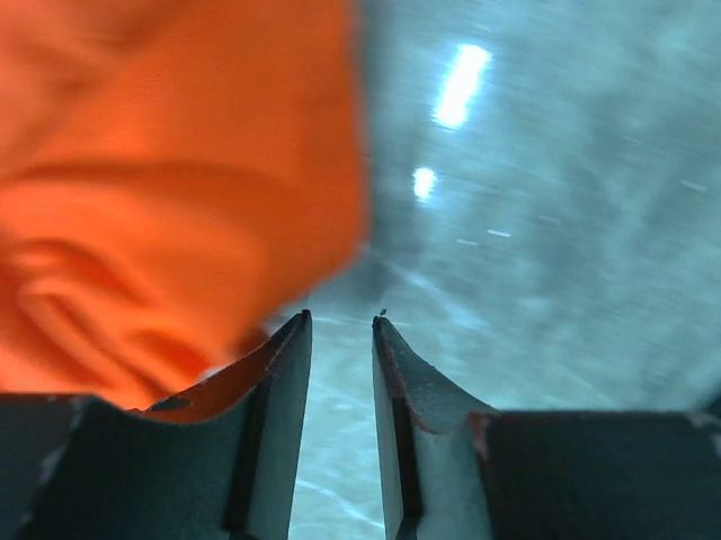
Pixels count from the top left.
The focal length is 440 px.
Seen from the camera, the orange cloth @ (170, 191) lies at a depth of 5.3 in.
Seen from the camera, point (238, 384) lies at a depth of 3.4 in.
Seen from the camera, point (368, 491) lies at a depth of 9.4 in.
